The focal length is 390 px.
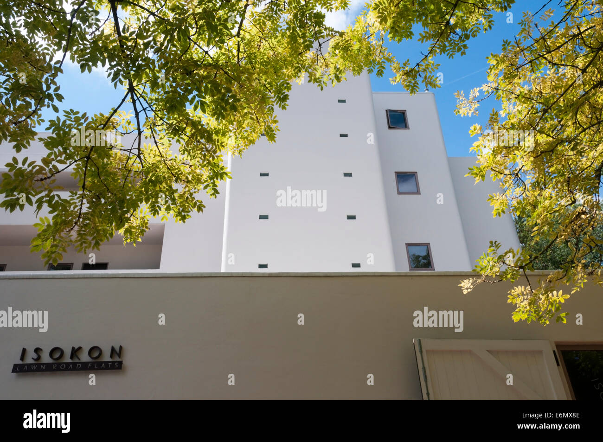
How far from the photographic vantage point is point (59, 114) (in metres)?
4.20

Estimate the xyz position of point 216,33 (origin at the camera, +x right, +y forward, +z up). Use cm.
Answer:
(-87, 399, 191)

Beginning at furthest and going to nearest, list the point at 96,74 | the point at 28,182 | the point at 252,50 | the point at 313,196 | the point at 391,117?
the point at 391,117 → the point at 313,196 → the point at 252,50 → the point at 96,74 → the point at 28,182

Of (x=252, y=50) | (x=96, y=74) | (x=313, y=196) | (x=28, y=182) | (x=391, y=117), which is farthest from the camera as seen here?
(x=391, y=117)

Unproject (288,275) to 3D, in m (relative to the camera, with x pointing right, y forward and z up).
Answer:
(-0.20, 6.23, -0.86)

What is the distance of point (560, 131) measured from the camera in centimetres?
470

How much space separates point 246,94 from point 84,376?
4.55 meters

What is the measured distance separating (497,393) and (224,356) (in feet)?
12.7

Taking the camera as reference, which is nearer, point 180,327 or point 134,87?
point 134,87

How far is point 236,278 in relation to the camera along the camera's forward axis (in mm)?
6180

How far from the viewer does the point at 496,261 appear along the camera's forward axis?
4.71m

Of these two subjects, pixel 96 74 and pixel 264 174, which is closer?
pixel 96 74

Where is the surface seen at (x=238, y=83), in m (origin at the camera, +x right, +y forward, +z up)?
(-0.78, 4.83, 1.70)

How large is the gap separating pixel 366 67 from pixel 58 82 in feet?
13.9

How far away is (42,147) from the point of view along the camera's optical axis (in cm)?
1396

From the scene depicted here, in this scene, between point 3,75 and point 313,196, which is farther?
point 313,196

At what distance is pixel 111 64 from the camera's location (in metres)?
3.91

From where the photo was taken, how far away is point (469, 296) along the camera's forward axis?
20.4ft

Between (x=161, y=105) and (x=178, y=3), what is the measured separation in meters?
1.15

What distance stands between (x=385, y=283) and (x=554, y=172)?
2.79m

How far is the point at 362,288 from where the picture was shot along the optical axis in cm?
622

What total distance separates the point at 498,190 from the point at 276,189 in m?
8.15

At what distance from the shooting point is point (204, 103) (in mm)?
4023
